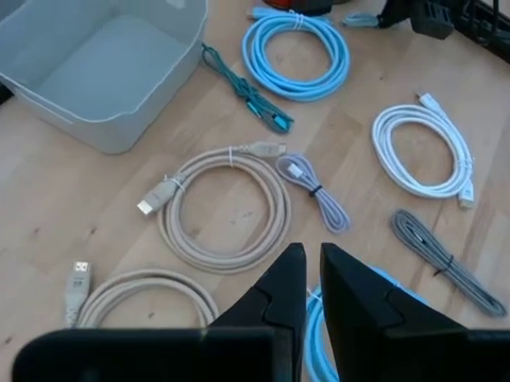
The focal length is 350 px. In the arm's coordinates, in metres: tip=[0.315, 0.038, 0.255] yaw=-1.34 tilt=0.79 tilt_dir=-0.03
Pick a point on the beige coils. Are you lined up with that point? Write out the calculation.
Beige coils: pixel (223, 207)
Where the gripper would land, going straight down: (223, 314)
Error right in the image ≈ -0.006 m
Error up in the image ≈ 0.112 m
Image right, in the arm's axes = (cos(yaw), sin(yaw)) = (cos(-1.34), sin(-1.34)) = (0.229, -0.973)
Image up, in the arm's axes = (-sin(yaw), cos(yaw)) = (0.973, 0.229)
Move = error right × image right + error up × image up = -0.006 × (0.229, -0.973) + 0.112 × (0.973, 0.229) = (0.108, 0.031) m
New position = tip + move = (0.315, 0.038) + (0.108, 0.031) = (0.423, 0.069) m
Distance to move = √(0.108² + 0.031²) = 0.112 m
Lined up (within 0.02 m)? 0.112 ≥ 0.02, so no
